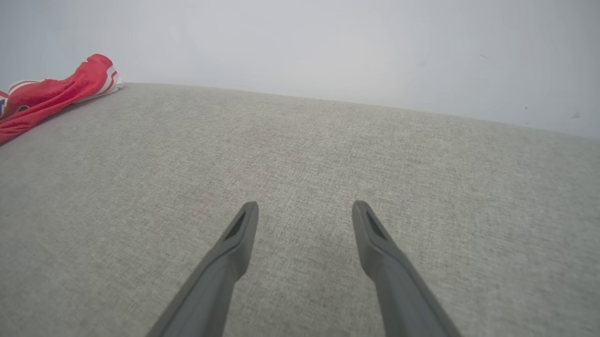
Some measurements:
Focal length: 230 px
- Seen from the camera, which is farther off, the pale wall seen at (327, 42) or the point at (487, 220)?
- The pale wall seen at (327, 42)
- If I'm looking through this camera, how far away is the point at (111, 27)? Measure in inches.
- 20.7 inches
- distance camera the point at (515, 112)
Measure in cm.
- 34.3 centimetres
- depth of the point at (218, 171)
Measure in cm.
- 17.3 centimetres
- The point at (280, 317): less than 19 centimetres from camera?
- Yep
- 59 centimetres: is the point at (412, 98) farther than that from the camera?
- Nope
